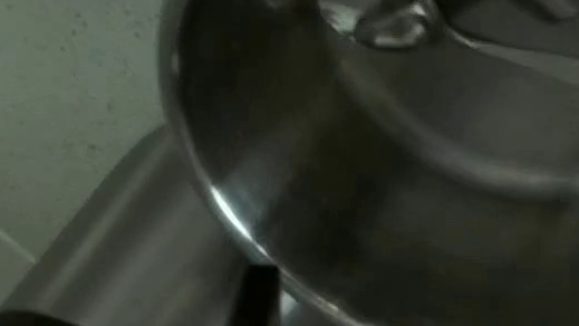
Query: I'd like to know the distance between the spot at pixel x=298, y=95 and the spot at pixel x=58, y=202. [mm] Tell me briefly.
Result: About 267 millimetres.
Query: Which is farther from the spot the photo was taken from, the spot at pixel x=431, y=290 or the spot at pixel x=42, y=199? Answer in a sentence.
Result: The spot at pixel x=42, y=199 is further away.
Query: How far away from the viewer does the spot at pixel x=298, y=95 sit? [mm] Answer in a sentence.
Result: It's roughly 329 millimetres from the lens.
Query: Taking depth into account, what's the distance between the spot at pixel x=42, y=199 and the spot at pixel x=222, y=181? [mm] Answer in a sentence.
Result: That's roughly 289 millimetres.
Query: Tell me if the spot at pixel x=58, y=202 is farther away than the spot at pixel x=222, y=181.
Result: Yep.
Query: i need the depth for the spot at pixel x=486, y=181
[mm] Tell me briefly.
Result: 340 millimetres from the camera.
Query: The spot at pixel x=556, y=98 — depth? [mm] Tell me briefly.
Result: Close to 312 millimetres.
Query: For the log: distance between the spot at pixel x=431, y=290 and the spot at pixel x=486, y=181? [mm] Tell me briefly.
Result: Somewhere around 61 millimetres.
